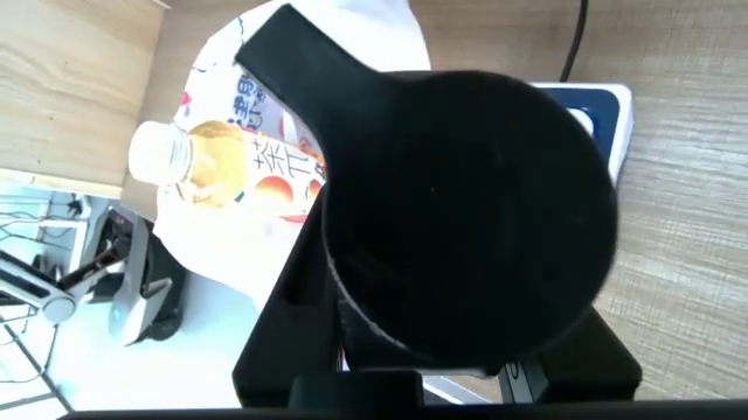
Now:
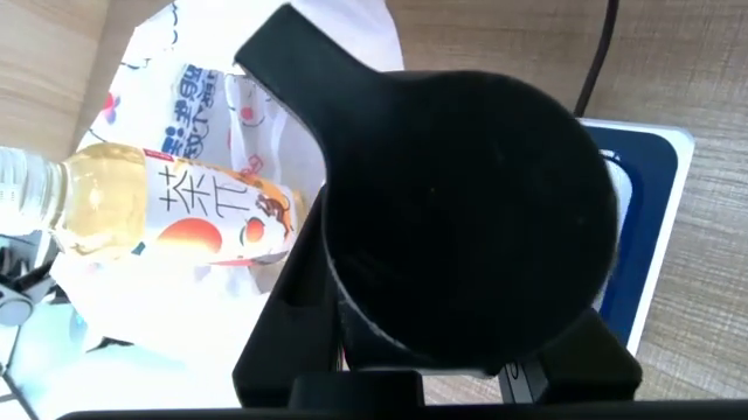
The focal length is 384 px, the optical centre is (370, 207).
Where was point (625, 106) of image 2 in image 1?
[598, 78]
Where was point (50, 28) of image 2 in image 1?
[117, 44]
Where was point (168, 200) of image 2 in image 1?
[258, 161]
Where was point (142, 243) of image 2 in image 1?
[242, 192]
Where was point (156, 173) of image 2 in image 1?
[249, 142]
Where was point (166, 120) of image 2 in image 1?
[228, 113]
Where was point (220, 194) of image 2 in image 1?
[290, 160]
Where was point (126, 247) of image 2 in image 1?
[231, 196]
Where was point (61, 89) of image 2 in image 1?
[124, 95]
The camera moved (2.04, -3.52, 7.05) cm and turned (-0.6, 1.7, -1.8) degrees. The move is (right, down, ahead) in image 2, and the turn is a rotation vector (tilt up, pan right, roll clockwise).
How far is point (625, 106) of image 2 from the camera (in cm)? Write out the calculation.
Match in image 1: (598, 78)
Lens distortion: small
Without the rotation = (598, 78) rotated by (0.6, -1.7, 1.8) degrees = (588, 83)
Disparity in x = 588 − 625 = -37 px
Pixels from centre = 588 − 370 = 218 px
Depth = (focal length × move right − pixels from centre × move ahead) / disparity = (384 × 2.04 − 218 × 7.05) / (-37) = (783.36 − 1536.9) / (-37) = -753.54 / (-37) = 20.4 cm
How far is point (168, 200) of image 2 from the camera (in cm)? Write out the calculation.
Match in image 1: (258, 161)
Lens distortion: small
Without the rotation = (258, 161) rotated by (0.6, -1.7, 1.8) degrees = (247, 153)
Disparity in x = 247 − 168 = 79 px
Pixels from centre = 247 − 370 = -123 px
Depth = (focal length × move right − pixels from centre × move ahead) / disparity = (384 × 2.04 − (-123) × 7.05) / 79 = (783.36 − (-867.15)) / 79 = 1650.51 / 79 = 20.9 cm
